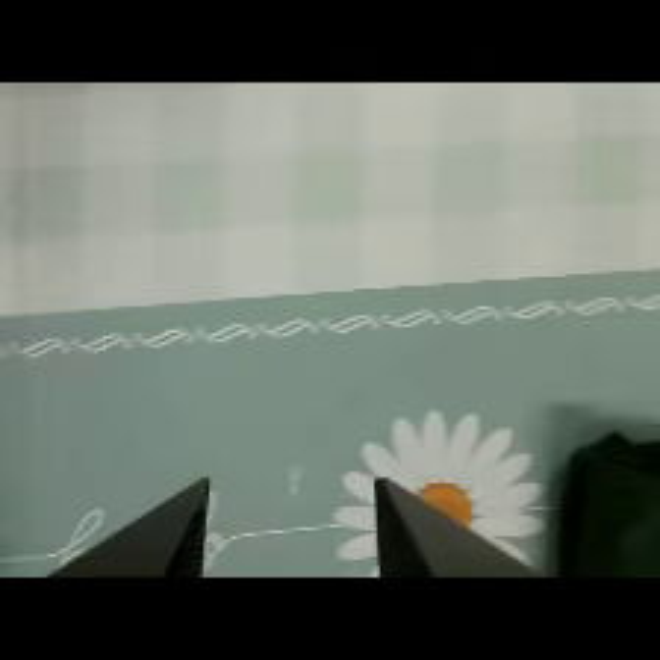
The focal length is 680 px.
The picture puts point (584, 201) at a depth of forty centimetres.
The segment joining point (51, 428) and point (584, 201) has a length of thirty-four centimetres.
Between point (51, 428) and point (195, 496), the one more in the foreground is point (195, 496).
The depth of point (496, 472) is forty centimetres.
The camera is separated from point (360, 378) by forty centimetres.
Point (349, 369) has a depth from the camera of forty centimetres.
Along the camera's viewing axis, point (481, 181) is forty centimetres out.
In the real scene, point (349, 369) and point (496, 472) are separated by eleven centimetres, point to point.
